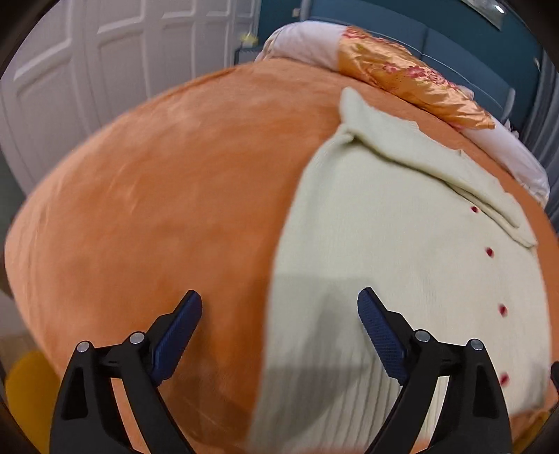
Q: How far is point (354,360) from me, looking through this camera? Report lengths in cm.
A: 10.2 cm.
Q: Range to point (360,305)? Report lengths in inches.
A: 4.2 in.
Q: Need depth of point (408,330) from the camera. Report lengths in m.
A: 0.072 m.
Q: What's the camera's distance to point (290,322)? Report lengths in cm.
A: 11.0 cm.
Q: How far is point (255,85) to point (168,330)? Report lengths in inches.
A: 19.5 in.
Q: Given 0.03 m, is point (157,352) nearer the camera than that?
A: Nope.
